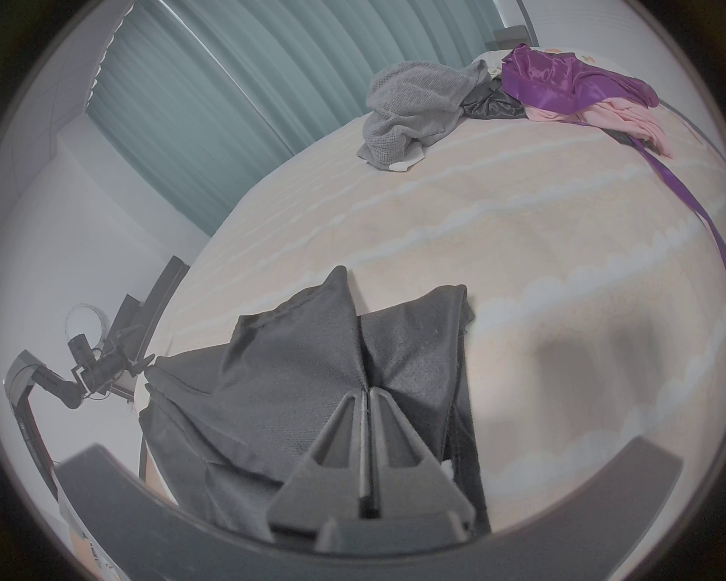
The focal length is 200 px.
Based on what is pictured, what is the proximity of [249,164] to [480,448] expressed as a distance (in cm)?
190.9

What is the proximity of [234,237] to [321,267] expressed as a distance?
473 mm

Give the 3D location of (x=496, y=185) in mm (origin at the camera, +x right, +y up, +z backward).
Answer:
(115, 90, -135)

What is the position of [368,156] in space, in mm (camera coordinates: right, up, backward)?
(8, 186, -240)

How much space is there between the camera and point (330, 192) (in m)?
0.287

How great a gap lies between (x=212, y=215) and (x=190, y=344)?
218.3cm

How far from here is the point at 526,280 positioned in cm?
8.9

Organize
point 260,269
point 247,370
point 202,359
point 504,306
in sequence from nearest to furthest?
point 504,306 → point 247,370 → point 202,359 → point 260,269

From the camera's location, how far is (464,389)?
0.077m

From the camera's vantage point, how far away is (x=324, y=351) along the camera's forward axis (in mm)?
115

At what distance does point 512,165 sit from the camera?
0.451ft

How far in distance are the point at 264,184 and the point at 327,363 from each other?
1026mm

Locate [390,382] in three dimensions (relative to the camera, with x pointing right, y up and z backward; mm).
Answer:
(14, -45, -90)

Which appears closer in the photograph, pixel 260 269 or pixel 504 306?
pixel 504 306

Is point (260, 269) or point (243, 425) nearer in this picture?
point (243, 425)

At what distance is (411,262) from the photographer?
0.136 metres

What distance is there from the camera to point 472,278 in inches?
4.21

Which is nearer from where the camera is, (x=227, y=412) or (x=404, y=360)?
(x=404, y=360)

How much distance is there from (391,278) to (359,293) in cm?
2.5

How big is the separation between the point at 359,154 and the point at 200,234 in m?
2.624

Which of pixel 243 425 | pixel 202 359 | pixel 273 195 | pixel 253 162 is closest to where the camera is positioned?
pixel 243 425

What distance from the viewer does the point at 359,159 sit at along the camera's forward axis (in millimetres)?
322

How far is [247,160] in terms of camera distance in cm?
125.7
